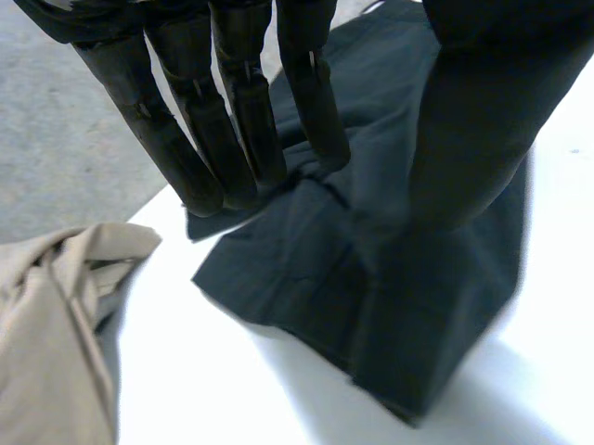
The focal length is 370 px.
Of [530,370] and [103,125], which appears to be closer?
[530,370]

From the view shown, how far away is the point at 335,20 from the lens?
73.2 cm

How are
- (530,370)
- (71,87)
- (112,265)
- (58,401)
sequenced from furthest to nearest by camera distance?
(71,87)
(112,265)
(58,401)
(530,370)

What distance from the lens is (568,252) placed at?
20.4 cm

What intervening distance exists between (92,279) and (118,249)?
0.056 meters

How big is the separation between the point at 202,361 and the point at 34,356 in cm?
11.0

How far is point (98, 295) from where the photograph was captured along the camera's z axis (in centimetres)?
34.1

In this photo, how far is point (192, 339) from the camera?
29.9cm

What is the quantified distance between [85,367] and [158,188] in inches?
17.53

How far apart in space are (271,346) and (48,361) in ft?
0.495

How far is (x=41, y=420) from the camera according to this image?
0.216 meters

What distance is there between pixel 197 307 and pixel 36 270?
13.9 centimetres

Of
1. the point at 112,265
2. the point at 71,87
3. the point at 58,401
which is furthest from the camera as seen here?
the point at 71,87

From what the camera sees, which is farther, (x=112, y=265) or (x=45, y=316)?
(x=112, y=265)

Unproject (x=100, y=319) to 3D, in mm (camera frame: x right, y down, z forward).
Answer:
(-189, 90, 347)

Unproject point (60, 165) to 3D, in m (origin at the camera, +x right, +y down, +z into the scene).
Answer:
(-0.377, -0.096, 0.575)

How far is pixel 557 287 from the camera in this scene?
0.633 ft

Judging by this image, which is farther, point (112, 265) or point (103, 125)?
point (103, 125)

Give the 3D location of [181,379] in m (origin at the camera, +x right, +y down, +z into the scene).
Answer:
(-0.088, 0.117, 0.274)

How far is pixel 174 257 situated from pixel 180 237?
0.035 metres

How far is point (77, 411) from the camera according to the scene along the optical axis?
0.781 feet

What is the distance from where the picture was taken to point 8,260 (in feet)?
1.029

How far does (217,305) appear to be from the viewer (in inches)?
12.41
